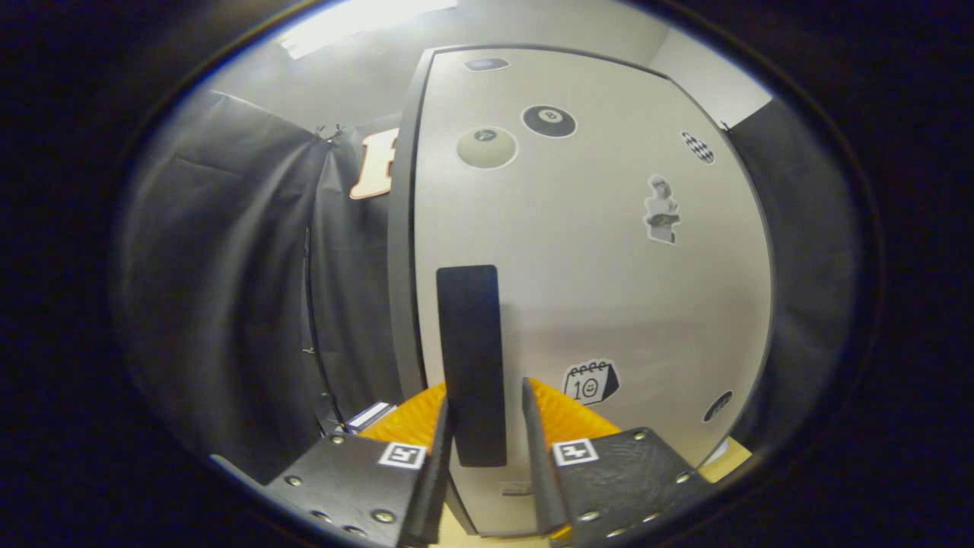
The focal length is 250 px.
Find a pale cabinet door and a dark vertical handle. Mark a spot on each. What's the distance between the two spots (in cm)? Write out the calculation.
Pale cabinet door: pixel (609, 289), depth ≈ 13.6 cm
Dark vertical handle: pixel (472, 358), depth ≈ 10.5 cm
Difference across the image ≈ 8.4 cm
Depth difference = 13.6 − 10.5 = 3.1 cm
Total distance = √(difference across the image² + depth difference²) = √(8.4² + 3.1²) = 9.0 cm
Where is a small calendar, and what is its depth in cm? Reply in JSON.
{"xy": [590, 380], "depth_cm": 13.4}
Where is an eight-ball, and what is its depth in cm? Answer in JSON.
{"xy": [549, 121], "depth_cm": 13.9}
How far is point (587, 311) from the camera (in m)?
0.136
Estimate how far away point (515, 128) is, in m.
0.139
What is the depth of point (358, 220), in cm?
47.8
